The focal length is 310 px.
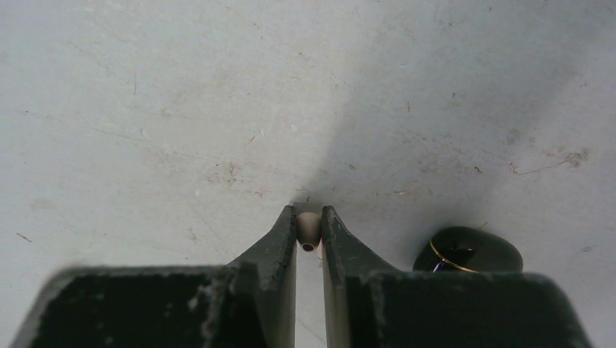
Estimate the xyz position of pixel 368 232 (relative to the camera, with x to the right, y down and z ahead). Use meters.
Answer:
(0.030, 0.030, 0.163)

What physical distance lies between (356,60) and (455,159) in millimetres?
68

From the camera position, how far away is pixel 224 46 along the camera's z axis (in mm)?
115

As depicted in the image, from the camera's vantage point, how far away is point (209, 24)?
0.364ft

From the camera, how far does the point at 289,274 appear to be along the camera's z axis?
8.5 cm

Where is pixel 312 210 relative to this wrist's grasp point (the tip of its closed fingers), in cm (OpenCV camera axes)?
(0.2, 0.0, 0.4)

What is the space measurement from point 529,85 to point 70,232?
8.58 inches

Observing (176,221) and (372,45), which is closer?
(372,45)

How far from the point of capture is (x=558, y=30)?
0.406ft

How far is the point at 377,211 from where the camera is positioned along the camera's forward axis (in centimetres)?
15.7

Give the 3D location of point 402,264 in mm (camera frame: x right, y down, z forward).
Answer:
(52, 51, 177)

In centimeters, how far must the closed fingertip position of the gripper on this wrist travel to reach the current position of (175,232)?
6.6

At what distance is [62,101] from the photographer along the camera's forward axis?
118mm

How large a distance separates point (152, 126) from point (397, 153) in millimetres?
105

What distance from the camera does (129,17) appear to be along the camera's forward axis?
0.107 metres

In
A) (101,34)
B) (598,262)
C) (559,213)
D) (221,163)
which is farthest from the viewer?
(598,262)

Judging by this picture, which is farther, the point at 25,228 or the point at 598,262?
the point at 598,262

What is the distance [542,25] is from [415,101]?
5.6 centimetres

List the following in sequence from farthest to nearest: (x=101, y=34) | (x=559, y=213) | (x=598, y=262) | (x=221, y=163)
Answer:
(x=598, y=262) > (x=559, y=213) > (x=221, y=163) > (x=101, y=34)

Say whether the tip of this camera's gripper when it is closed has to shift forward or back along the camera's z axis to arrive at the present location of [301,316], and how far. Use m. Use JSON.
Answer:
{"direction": "forward", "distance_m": 0.040}

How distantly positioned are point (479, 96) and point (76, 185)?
179mm

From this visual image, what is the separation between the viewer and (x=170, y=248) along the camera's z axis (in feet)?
0.510

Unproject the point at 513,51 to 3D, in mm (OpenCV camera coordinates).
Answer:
(82, -50, 126)

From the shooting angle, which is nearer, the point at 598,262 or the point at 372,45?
the point at 372,45

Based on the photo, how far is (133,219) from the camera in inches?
5.73

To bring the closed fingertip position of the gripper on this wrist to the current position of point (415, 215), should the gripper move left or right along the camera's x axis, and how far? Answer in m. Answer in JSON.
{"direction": "right", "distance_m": 0.055}

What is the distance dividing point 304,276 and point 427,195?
79mm
